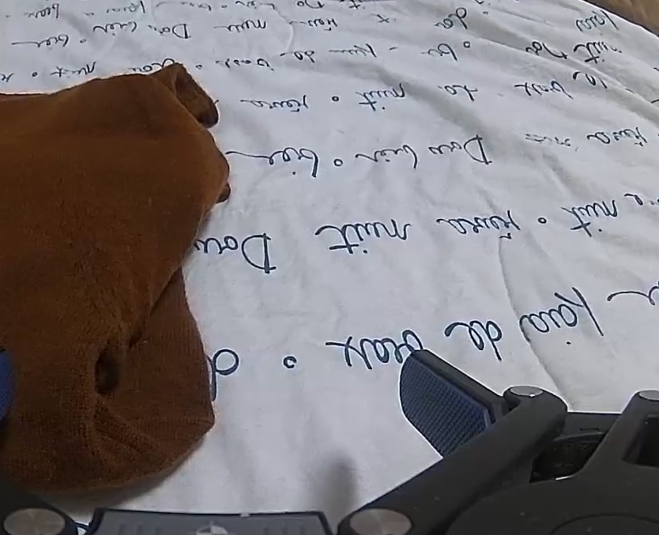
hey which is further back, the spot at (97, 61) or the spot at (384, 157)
the spot at (97, 61)
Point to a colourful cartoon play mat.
I can't spot any colourful cartoon play mat.
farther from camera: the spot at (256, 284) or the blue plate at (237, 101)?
The camera can't see the blue plate from here.
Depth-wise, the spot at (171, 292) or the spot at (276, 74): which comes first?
That's the spot at (171, 292).
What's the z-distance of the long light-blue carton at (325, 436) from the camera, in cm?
This image doesn't seem to have a long light-blue carton in it.
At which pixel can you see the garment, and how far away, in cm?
(11, 230), 16.4 cm
